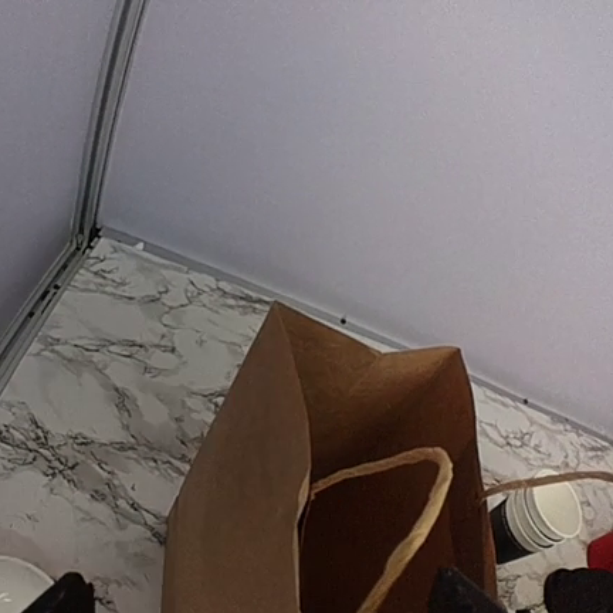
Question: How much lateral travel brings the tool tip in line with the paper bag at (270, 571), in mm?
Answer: Around 5 millimetres to the right.

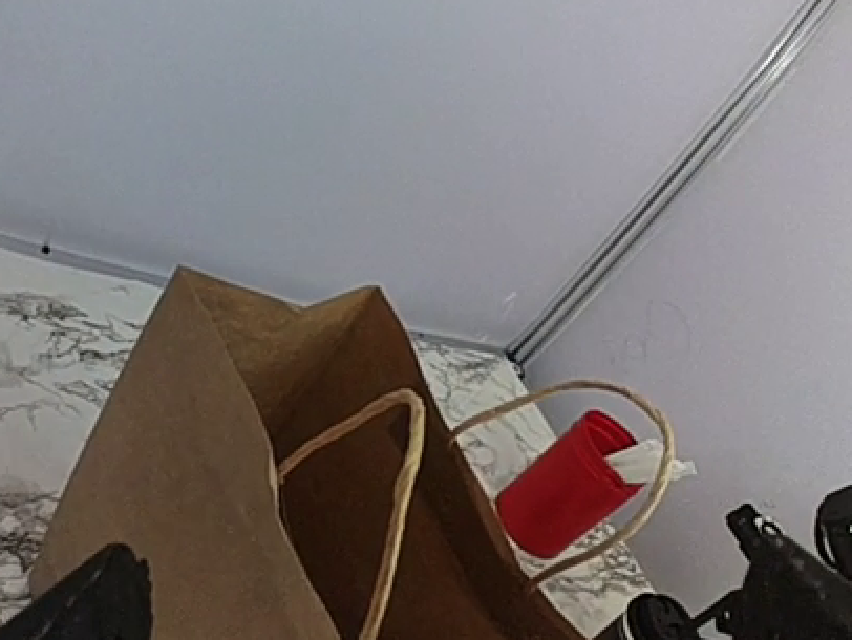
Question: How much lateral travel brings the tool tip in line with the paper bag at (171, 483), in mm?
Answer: Around 110 millimetres to the left.

